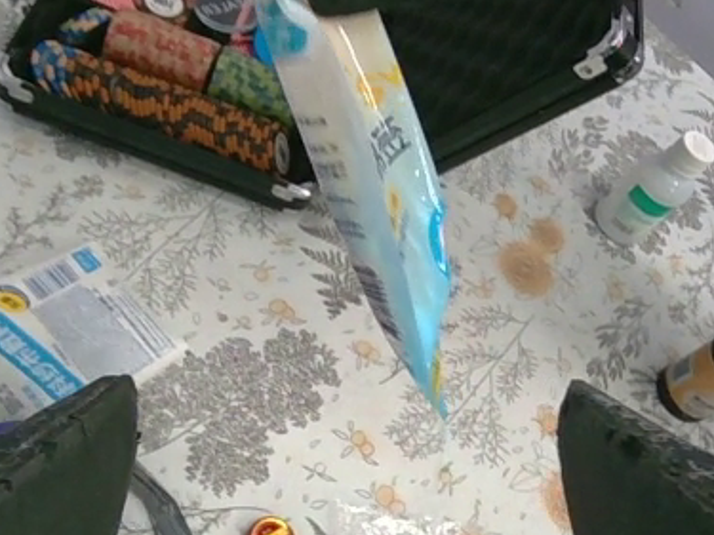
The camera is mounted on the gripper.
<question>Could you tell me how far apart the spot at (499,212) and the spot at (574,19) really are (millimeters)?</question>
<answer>about 196 mm</answer>
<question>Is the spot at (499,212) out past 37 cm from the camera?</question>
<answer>yes</answer>
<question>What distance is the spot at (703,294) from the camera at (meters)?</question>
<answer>about 0.658 m</answer>
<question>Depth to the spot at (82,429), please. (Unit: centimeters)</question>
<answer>about 11.9 cm</answer>
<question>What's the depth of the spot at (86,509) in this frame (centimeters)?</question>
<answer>about 12.0 cm</answer>
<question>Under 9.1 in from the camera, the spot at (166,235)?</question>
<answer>no</answer>
